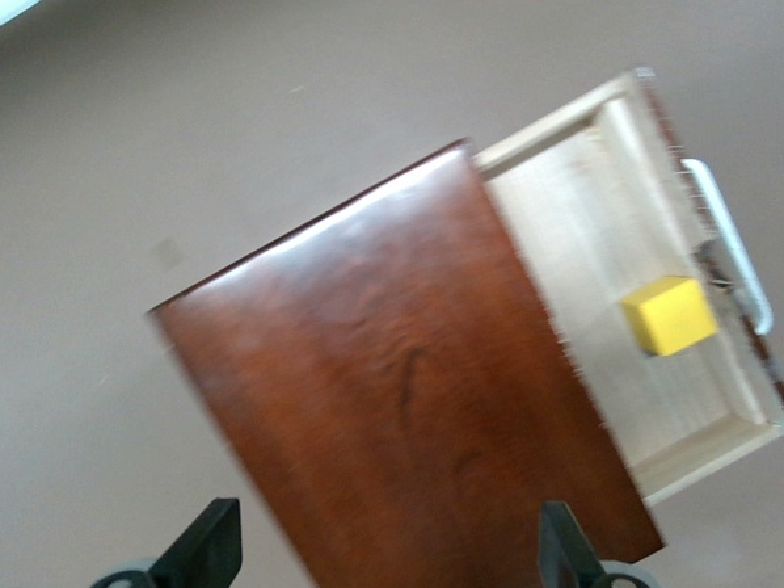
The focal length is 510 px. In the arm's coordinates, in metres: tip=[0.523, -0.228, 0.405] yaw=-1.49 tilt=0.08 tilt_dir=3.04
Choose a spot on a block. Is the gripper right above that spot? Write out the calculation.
Block: pixel (669, 314)
Going straight down, the gripper lands at: (413, 361)
Offset right in the image ≈ 0.206 m
Offset up in the image ≈ 0.023 m
Image right, in the arm's axes = (cos(yaw), sin(yaw)) = (cos(-1.49), sin(-1.49)) = (0.081, -0.997)
Image up, in the arm's axes = (-sin(yaw), cos(yaw)) = (0.997, 0.081)
Move = offset right · image right + offset up · image up = 0.206 · (0.081, -0.997) + 0.023 · (0.997, 0.081) = (0.040, -0.204) m
Goal = tip + move = (0.523, -0.228) + (0.040, -0.204) = (0.563, -0.432) m
Distance to move = √(0.040² + (-0.204)²) = 0.208 m
Lined up (within 0.02 m)? 0.208 ≥ 0.02, so no
